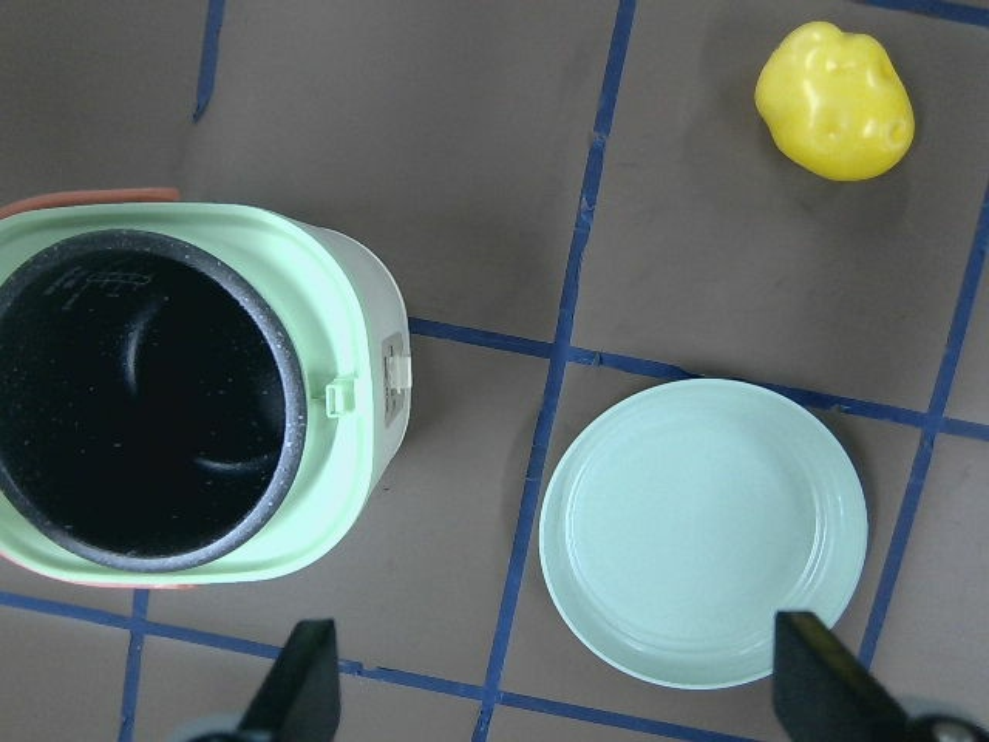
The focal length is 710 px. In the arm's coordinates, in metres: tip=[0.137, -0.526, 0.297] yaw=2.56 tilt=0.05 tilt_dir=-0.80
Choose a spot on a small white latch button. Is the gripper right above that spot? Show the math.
Small white latch button: at (396, 377)
Where the gripper would land: (542, 422)
Error right in the image ≈ -0.074 m
Error up in the image ≈ 0.038 m
Image right, in the arm's axes = (cos(yaw), sin(yaw)) = (cos(2.56), sin(2.56)) = (-0.836, 0.549)
Image up, in the arm's axes = (-sin(yaw), cos(yaw)) = (-0.549, -0.836)
Move = error right × image right + error up × image up = -0.074 × (-0.836, 0.549) + 0.038 × (-0.549, -0.836) = (0.041, -0.072) m
Goal = tip + move = (0.137, -0.526) + (0.041, -0.072) = (0.178, -0.598) m
Length of the move = √(0.041² + (-0.072)²) = 0.083 m
Lined up (within 0.02 m)? 0.083 ≥ 0.02, so no
